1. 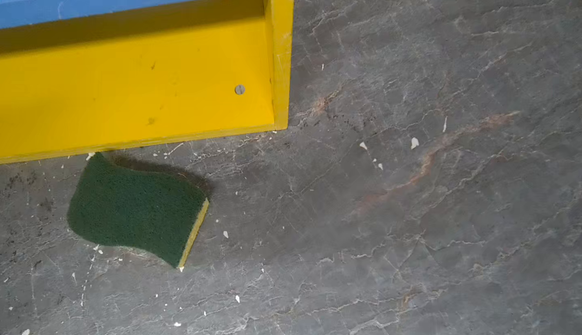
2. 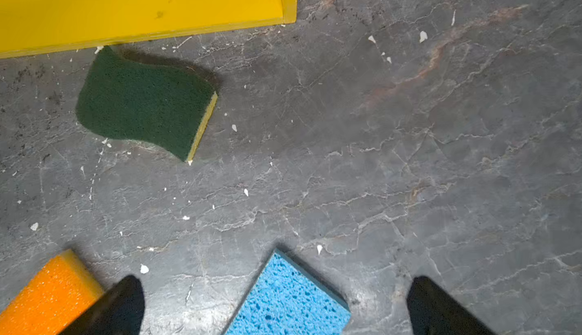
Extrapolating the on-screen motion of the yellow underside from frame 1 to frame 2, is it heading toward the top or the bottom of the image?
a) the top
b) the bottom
a
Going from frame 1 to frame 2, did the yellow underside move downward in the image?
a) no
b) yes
a
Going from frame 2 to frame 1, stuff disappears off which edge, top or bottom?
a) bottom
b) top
a
